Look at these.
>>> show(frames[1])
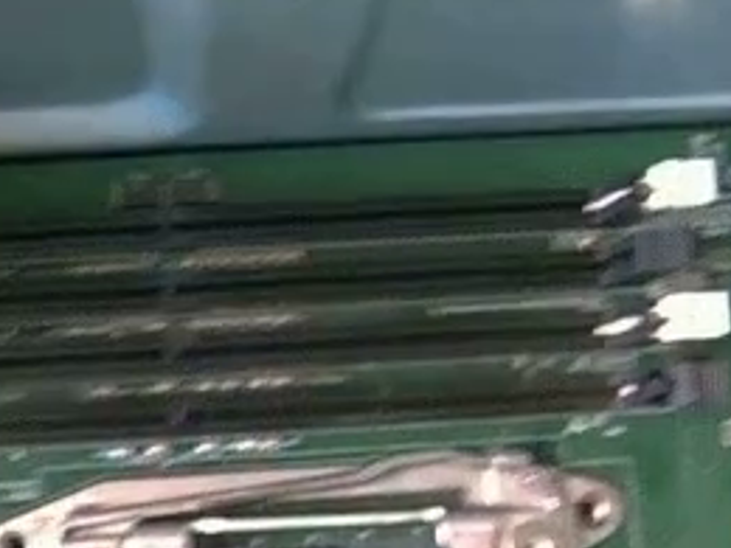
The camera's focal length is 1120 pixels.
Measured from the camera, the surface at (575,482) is 18 centimeters away.
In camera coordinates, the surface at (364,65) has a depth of 16 centimeters.
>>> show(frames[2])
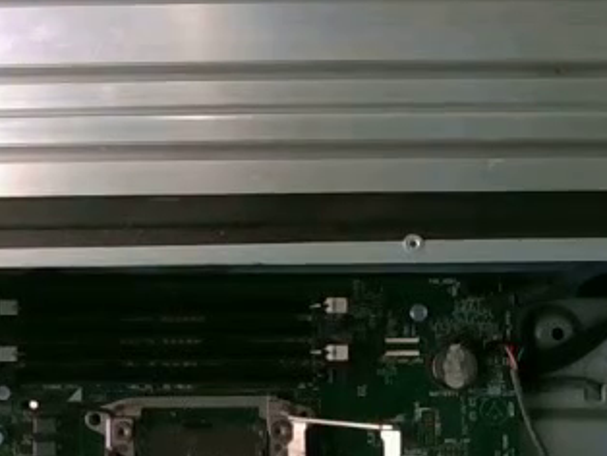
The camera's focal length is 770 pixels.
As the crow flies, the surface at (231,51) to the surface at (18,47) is 11 centimeters.
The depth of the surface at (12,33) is 37 centimeters.
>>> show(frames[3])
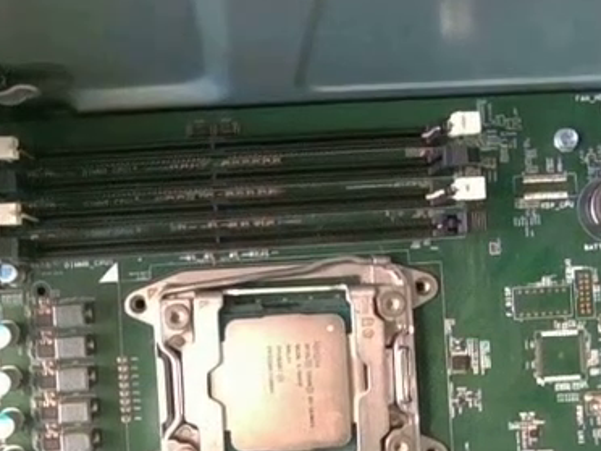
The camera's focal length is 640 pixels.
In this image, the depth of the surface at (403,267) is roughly 21 centimeters.
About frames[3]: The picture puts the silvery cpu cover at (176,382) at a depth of 20 centimeters.
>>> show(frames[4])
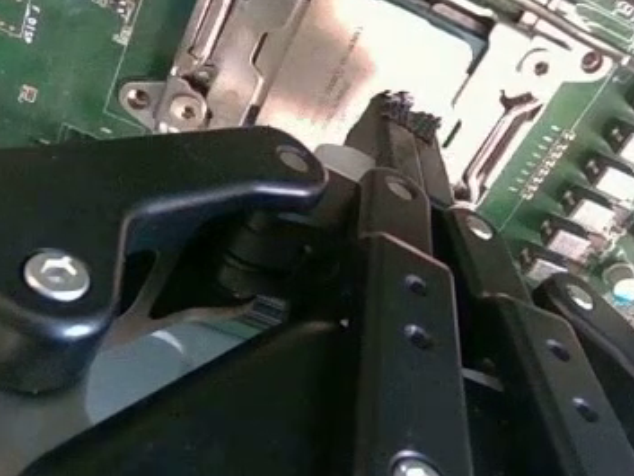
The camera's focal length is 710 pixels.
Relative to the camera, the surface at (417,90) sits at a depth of 16 centimeters.
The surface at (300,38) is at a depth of 16 centimeters.
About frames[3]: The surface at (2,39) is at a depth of 16 centimeters.
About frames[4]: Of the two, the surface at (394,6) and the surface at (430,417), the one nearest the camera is the surface at (430,417).
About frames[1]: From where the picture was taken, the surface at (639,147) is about 20 centimeters away.
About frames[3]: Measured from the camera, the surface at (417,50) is 19 centimeters away.
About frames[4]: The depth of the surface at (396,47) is 15 centimeters.
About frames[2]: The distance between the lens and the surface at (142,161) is 37 centimeters.
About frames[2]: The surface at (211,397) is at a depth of 33 centimeters.
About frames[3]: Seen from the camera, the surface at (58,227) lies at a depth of 20 centimeters.
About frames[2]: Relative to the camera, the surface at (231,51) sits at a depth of 38 centimeters.
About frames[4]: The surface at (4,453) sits 7 centimeters from the camera.
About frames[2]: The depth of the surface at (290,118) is 38 centimeters.
